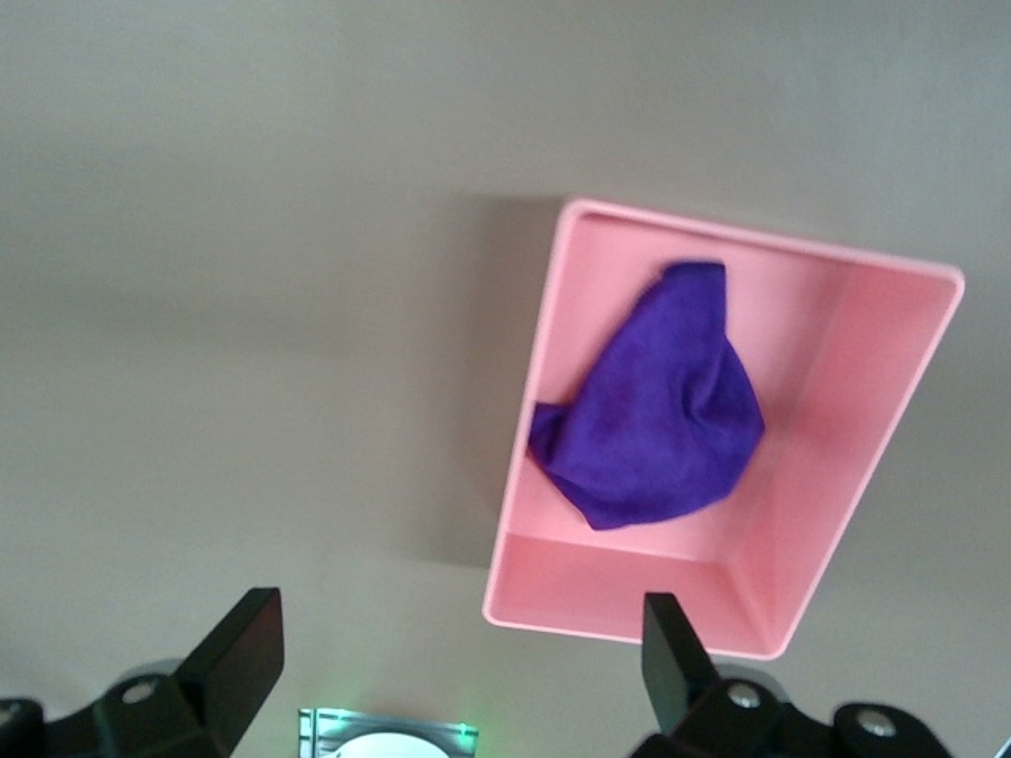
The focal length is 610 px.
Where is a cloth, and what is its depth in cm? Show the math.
Pixel: (657, 435)
Edge pixels: (578, 507), (731, 345)
Size in pixels = √((731 - 578)² + (507 - 345)²) = 223 px
True size ≈ 18.2 cm
Distance from the camera = focal length × true size / size in pixels = 610 × 18.2 / 223 = 49.8 cm
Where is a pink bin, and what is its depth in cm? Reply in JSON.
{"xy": [833, 327], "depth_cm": 46.8}
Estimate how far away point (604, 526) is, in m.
0.530
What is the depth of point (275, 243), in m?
0.448
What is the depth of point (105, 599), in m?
0.595
